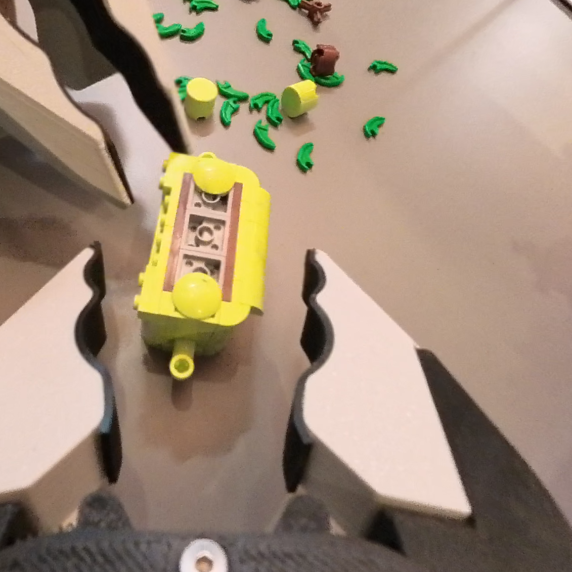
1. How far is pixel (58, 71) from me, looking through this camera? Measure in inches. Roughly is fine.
6 in
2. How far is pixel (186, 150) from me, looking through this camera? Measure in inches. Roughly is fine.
6 in
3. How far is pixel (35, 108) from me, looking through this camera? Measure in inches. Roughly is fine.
4 in
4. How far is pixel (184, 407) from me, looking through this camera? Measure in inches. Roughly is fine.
6 in
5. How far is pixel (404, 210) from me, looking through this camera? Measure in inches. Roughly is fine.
9 in
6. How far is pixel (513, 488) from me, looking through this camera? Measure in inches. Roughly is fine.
3 in
